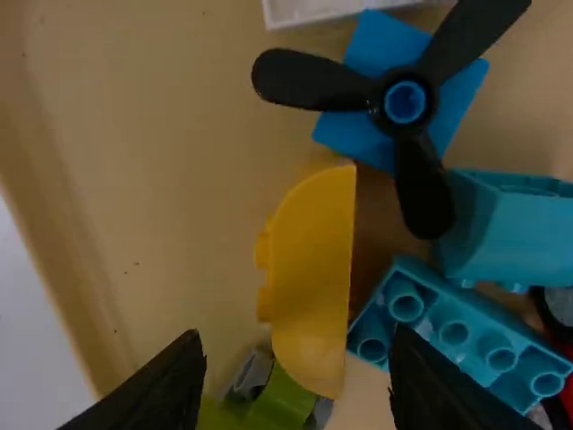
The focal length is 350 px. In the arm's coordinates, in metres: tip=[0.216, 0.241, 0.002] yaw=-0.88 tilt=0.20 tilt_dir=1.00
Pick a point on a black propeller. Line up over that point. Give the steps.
Black propeller: pixel (414, 98)
Spot straight below the gripper: (295, 345)
Error right in the image ≈ 0.027 m
Error up in the image ≈ 0.063 m
Image right, in the arm's axes = (cos(yaw), sin(yaw)) = (cos(-0.88), sin(-0.88)) = (0.637, -0.771)
Image up, in the arm's axes = (-sin(yaw), cos(yaw)) = (0.771, 0.637)
Move = error right × image right + error up × image up = 0.027 × (0.637, -0.771) + 0.063 × (0.771, 0.637) = (0.066, 0.019) m
Target = tip + move = (0.216, 0.241) + (0.066, 0.019) = (0.282, 0.260) m
Length of the move = √(0.066² + 0.019²) = 0.069 m
Lined up already (within 0.02 m)? 0.069 ≥ 0.02, so no
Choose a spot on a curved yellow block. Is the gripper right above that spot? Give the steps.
Curved yellow block: pixel (312, 279)
Spot straight below the gripper: (295, 345)
Error right in the image ≈ 0.004 m
Error up in the image ≈ 0.021 m
Image right, in the arm's axes = (cos(yaw), sin(yaw)) = (cos(-0.88), sin(-0.88)) = (0.637, -0.771)
Image up, in the arm's axes = (-sin(yaw), cos(yaw)) = (0.771, 0.637)
Move = error right × image right + error up × image up = 0.004 × (0.637, -0.771) + 0.021 × (0.771, 0.637) = (0.019, 0.010) m
Target = tip + move = (0.216, 0.241) + (0.019, 0.010) = (0.235, 0.251) m
Length of the move = √(0.019² + 0.010²) = 0.021 m
Lined up (within 0.02 m)? 0.021 ≥ 0.02, so no
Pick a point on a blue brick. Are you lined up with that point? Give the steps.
Blue brick: pixel (457, 332)
Spot straight below the gripper: (295, 345)
Error right in the image ≈ 0.048 m
Error up in the image ≈ -0.002 m
Image right, in the arm's axes = (cos(yaw), sin(yaw)) = (cos(-0.88), sin(-0.88)) = (0.637, -0.771)
Image up, in the arm's axes = (-sin(yaw), cos(yaw)) = (0.771, 0.637)
Move = error right × image right + error up × image up = 0.048 × (0.637, -0.771) + (-0.002) × (0.771, 0.637) = (0.029, -0.038) m
Target = tip + move = (0.216, 0.241) + (0.029, -0.038) = (0.245, 0.203) m
Length of the move = √(0.029² + (-0.038)²) = 0.048 m
Lined up (within 0.02 m)? 0.048 ≥ 0.02, so no
